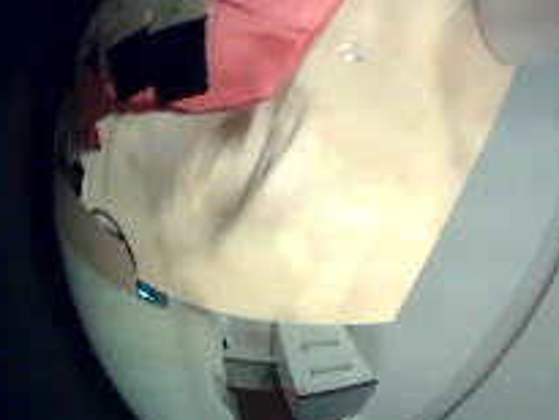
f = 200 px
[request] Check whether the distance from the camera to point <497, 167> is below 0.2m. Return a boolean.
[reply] False
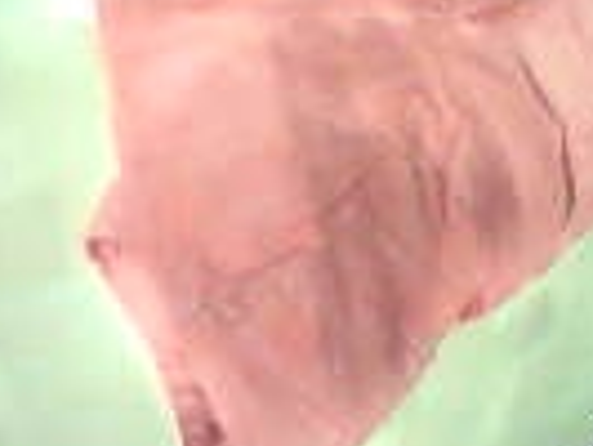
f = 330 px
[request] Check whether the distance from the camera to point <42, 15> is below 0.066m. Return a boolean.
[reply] False
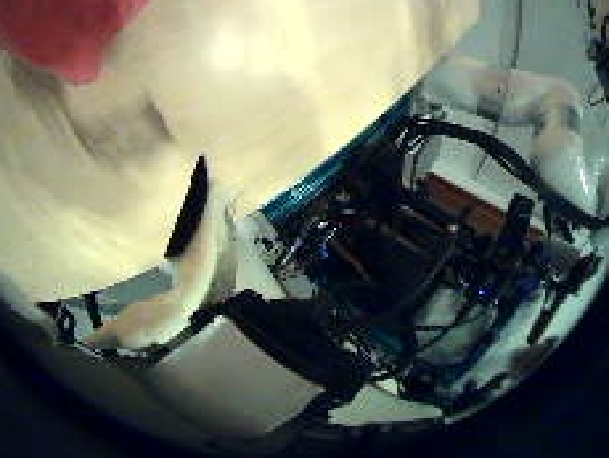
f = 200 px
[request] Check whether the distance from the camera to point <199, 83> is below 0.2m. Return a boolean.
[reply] True
